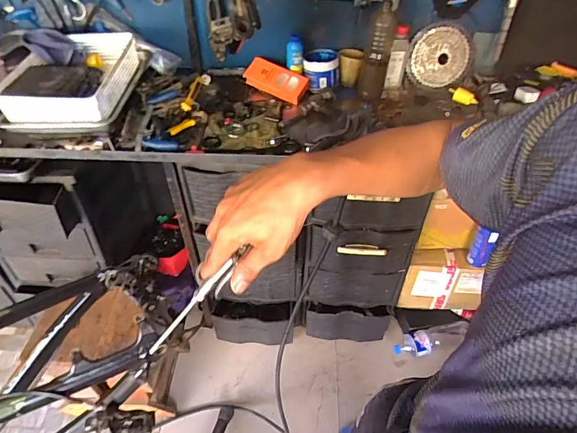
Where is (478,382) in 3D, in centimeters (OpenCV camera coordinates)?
(14.6, 12.7, 31.0)

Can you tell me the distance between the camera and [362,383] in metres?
1.43

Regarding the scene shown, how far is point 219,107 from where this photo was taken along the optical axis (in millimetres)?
1136

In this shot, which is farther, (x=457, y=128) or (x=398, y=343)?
(x=398, y=343)

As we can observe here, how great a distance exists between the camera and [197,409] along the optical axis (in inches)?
54.05

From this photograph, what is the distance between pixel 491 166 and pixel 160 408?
1310 mm

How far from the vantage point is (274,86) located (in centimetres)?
115.6

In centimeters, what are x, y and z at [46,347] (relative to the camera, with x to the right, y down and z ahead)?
(-34.0, 18.3, 56.9)

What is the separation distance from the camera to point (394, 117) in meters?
1.13

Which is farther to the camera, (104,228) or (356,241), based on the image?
(104,228)

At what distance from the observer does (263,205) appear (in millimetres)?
387

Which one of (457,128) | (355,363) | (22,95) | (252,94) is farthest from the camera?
(355,363)

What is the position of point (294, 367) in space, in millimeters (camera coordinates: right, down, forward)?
(21, 543, 1458)

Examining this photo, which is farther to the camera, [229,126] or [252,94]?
[252,94]

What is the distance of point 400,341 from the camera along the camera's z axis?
59.57 inches

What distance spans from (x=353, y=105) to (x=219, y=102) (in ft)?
1.27

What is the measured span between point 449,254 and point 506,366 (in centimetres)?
107.1

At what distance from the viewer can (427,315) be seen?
1525 millimetres

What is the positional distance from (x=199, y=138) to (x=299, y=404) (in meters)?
0.95

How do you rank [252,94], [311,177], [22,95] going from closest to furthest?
1. [311,177]
2. [22,95]
3. [252,94]

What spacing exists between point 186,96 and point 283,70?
0.951 ft

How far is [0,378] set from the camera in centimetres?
148.2

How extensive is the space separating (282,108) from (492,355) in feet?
3.17
